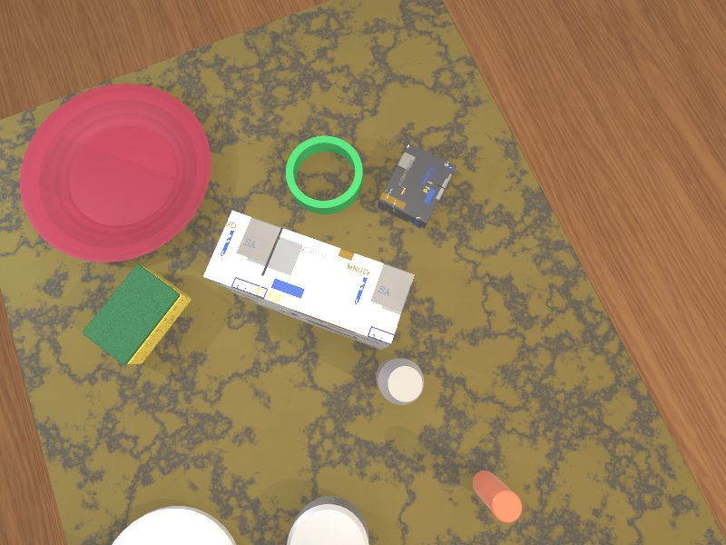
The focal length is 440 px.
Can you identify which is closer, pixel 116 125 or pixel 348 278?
pixel 348 278

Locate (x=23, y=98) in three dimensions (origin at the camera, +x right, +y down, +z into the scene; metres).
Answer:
(-1.079, -0.552, 1.397)

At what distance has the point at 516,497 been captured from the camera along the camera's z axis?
0.416 m

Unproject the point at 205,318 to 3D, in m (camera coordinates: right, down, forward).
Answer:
(-0.189, 0.055, 0.529)

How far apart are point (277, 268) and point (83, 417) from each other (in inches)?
13.56

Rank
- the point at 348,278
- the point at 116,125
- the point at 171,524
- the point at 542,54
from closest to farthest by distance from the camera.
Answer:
the point at 348,278 < the point at 171,524 < the point at 116,125 < the point at 542,54

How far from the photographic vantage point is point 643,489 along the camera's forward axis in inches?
19.30

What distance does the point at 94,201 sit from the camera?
55.5cm

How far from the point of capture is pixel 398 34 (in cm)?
60.3

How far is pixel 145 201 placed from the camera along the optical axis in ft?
1.819

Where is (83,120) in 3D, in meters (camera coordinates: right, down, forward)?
(-0.361, -0.196, 0.568)

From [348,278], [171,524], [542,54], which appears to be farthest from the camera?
[542,54]

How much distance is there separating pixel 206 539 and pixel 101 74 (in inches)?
58.17

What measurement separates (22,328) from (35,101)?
123.2 centimetres

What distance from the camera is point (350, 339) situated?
52.4 centimetres

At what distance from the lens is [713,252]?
1290 millimetres

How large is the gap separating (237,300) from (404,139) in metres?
0.295

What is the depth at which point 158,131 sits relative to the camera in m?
0.571

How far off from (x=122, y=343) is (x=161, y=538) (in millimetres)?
212

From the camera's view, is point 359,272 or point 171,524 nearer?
point 359,272

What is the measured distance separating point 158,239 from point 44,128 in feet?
0.701

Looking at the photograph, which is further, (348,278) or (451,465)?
(451,465)

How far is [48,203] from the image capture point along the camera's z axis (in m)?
0.546
